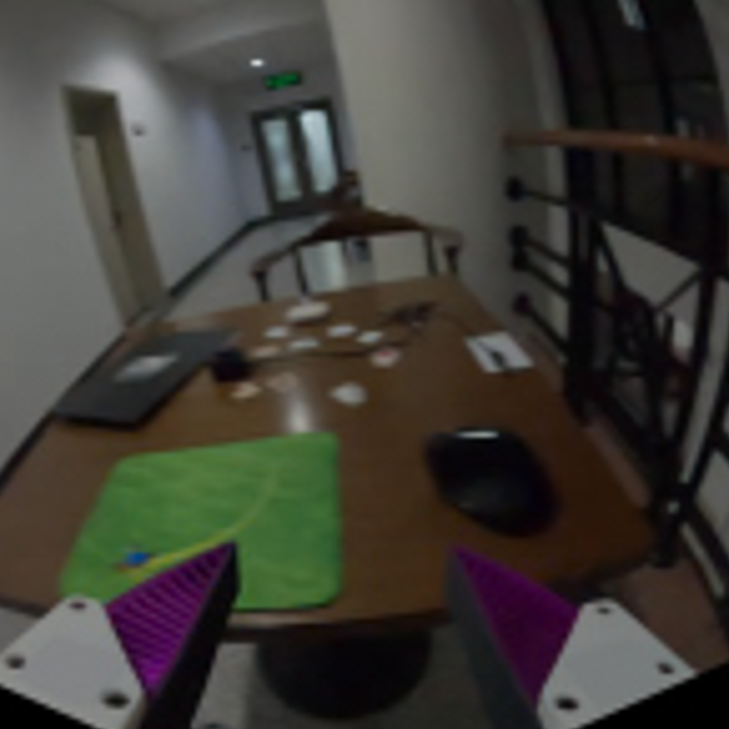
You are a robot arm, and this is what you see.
### depth of the spot at (103, 399)
Round it.
57 cm

### Which is further off, the spot at (465, 701) or the spot at (334, 605)?
the spot at (465, 701)

### Camera distance of the spot at (465, 399)? Round it.
48 cm

### Which is nearer to the camera, would you say: the spot at (258, 454) or the spot at (470, 153)?
the spot at (258, 454)

### Can you tell if the spot at (379, 108) is more than 300 cm away from the camera?
no

